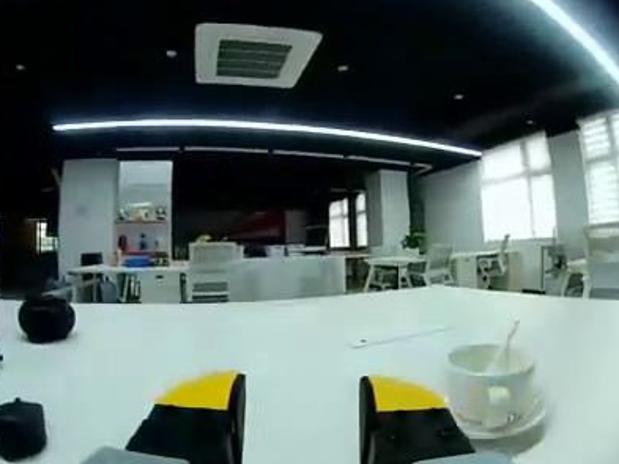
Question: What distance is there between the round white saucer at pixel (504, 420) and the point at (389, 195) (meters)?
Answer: around 5.81 m

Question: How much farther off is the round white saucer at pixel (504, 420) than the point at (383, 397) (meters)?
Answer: around 0.14 m

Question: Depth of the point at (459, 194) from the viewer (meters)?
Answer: around 5.84 m

